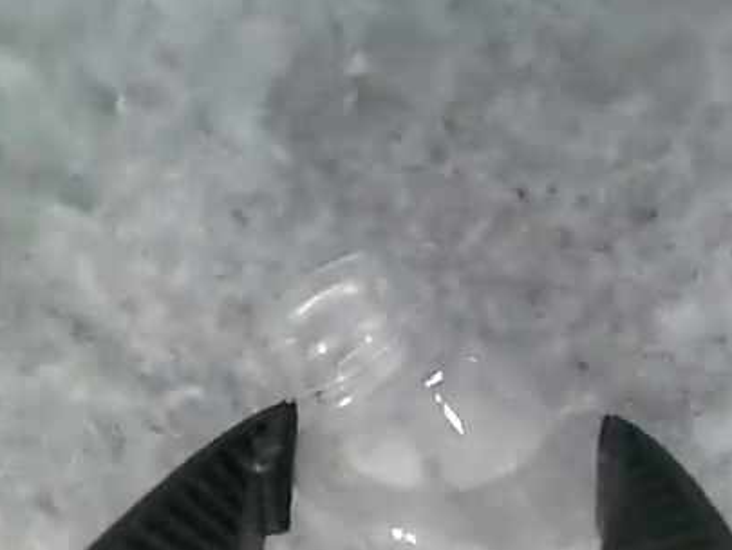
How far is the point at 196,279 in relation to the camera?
0.135 metres

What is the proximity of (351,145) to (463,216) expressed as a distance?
21 mm

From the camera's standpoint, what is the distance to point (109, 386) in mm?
142

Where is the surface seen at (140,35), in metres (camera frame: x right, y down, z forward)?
(-0.033, -0.035, 0.123)

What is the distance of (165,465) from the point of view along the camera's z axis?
0.147 m

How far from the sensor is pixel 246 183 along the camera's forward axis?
0.129m

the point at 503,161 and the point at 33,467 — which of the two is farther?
the point at 33,467

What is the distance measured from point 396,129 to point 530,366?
0.152 feet

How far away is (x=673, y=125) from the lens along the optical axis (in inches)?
4.88

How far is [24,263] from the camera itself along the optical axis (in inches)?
5.34

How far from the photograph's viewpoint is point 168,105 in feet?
0.414

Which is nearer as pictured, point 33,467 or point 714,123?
point 714,123

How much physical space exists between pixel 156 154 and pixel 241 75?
0.018 meters

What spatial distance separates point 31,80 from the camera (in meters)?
0.126

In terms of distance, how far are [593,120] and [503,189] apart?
17 millimetres

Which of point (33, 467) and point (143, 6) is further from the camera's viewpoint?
point (33, 467)

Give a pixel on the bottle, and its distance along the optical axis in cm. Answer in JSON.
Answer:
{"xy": [347, 333], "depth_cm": 13.7}

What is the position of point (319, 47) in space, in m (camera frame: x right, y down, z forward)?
(-0.007, -0.033, 0.122)
